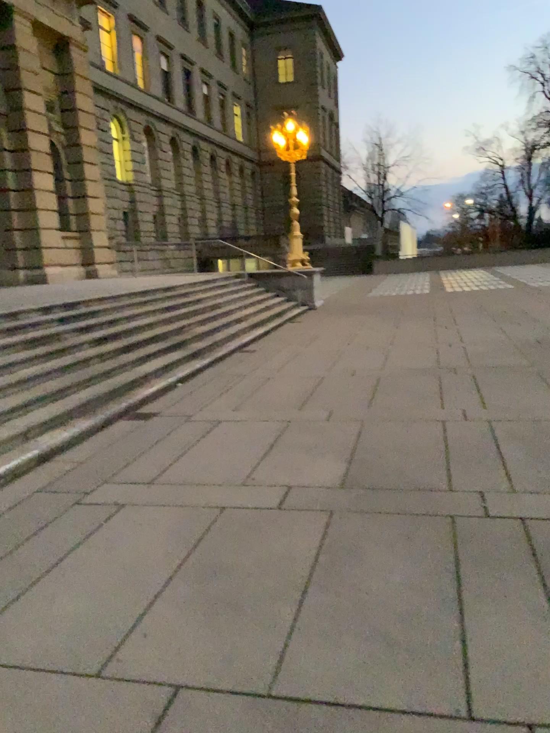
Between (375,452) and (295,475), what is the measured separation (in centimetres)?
77

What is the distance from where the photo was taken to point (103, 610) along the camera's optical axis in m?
2.99

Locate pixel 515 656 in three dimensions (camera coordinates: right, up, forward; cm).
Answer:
(98, -120, 246)

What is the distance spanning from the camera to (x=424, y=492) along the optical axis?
4121 millimetres

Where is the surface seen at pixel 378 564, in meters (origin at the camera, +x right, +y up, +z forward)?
(0.56, -1.10, 3.25)

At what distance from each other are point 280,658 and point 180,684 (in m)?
0.42

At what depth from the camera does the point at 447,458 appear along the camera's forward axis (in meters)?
4.72

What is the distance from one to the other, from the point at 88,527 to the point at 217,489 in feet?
3.08

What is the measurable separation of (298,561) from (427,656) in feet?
3.23

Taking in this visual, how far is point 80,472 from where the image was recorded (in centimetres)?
490

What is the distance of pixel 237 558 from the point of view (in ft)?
11.2

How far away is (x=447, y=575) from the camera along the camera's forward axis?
3092 mm

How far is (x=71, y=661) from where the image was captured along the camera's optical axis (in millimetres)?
2605

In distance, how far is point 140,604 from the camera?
302 cm

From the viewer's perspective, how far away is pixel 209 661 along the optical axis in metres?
2.55

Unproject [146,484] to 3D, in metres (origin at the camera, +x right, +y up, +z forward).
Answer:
(-0.97, -0.95, 4.61)
